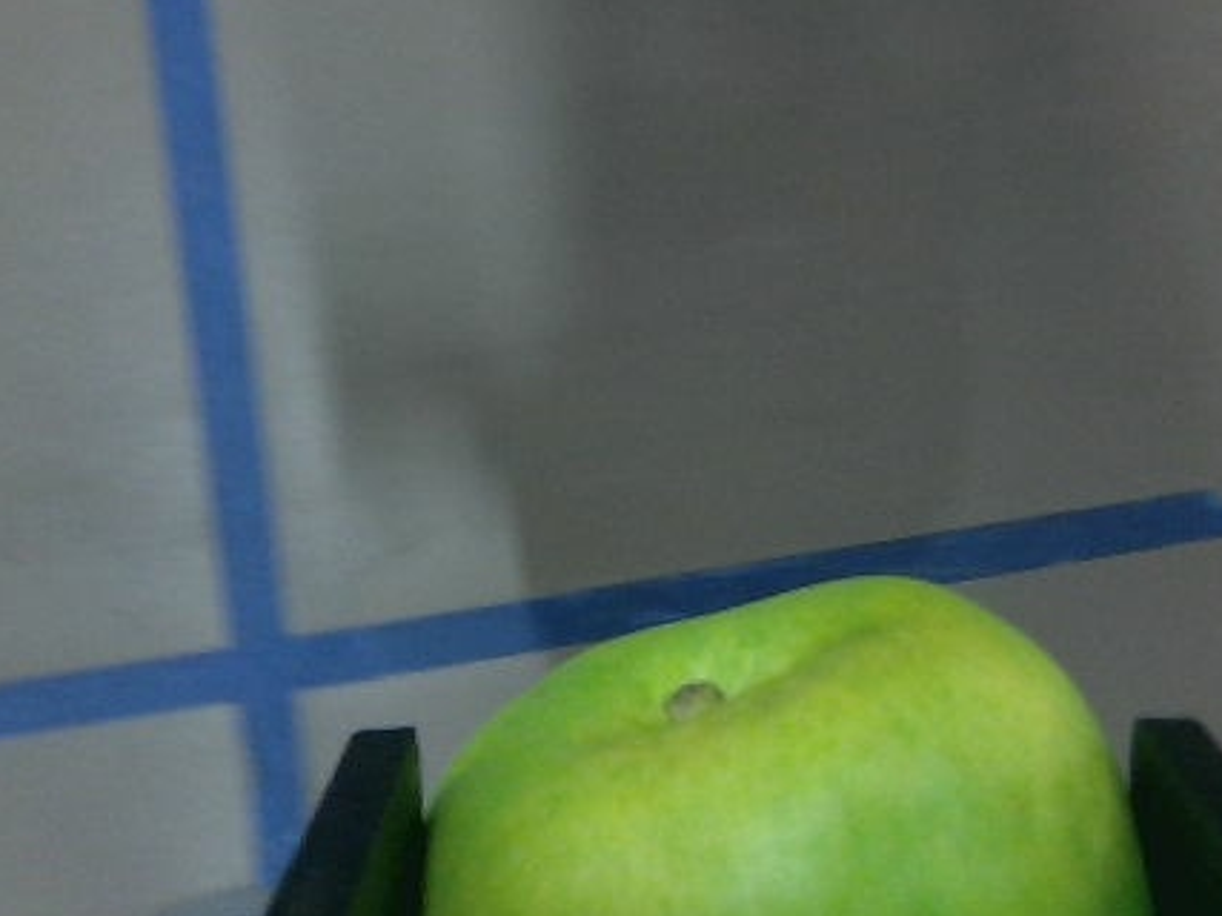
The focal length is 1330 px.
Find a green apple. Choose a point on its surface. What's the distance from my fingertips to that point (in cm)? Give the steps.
Where the fingertips would meet: at (769, 767), depth ≈ 16.0 cm
Green apple: at (851, 774), depth ≈ 12.4 cm
Forward = object depth − fingertip depth = 12.4 − 16.0 = -3.6 cm
Right of the fingertips ≈ 0.5 cm
Down from the fingertips ≈ -1.2 cm
Straight-line distance = √(forward² + right² + down²) = √((-3.6)² + 0.5² + (-1.2)²) = 3.8 cm
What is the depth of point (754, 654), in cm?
14.5
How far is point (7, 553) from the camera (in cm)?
22.3
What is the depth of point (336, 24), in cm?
22.3
